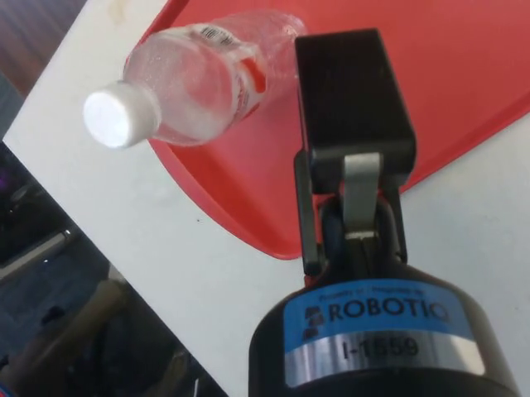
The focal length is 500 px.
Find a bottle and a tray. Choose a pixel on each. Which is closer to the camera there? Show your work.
Bottle: pixel (195, 78), depth: about 25.8 cm
Tray: pixel (473, 74), depth: about 38.3 cm
Comparison: 25.8 < 38.3
Closer: bottle
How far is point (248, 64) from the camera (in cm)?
30.4
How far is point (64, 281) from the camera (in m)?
2.122
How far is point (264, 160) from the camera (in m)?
0.492
